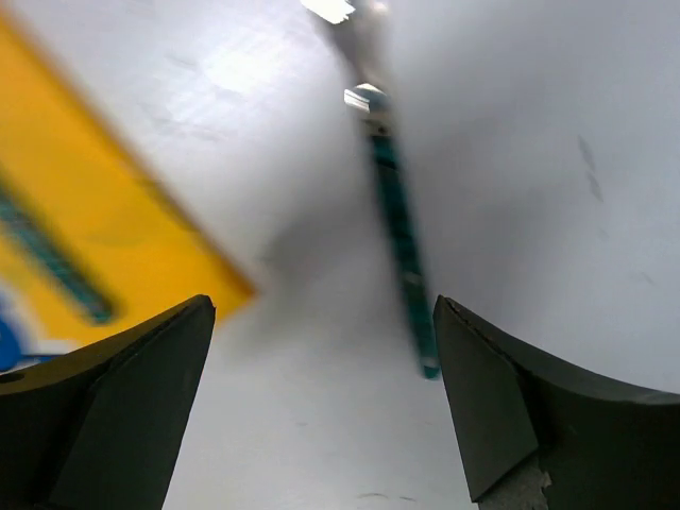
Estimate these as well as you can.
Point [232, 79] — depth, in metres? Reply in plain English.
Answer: Somewhere near 0.15m.
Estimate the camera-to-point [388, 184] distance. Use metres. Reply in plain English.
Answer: Approximately 0.17m.
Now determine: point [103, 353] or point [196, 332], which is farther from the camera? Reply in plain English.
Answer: Point [196, 332] is farther.
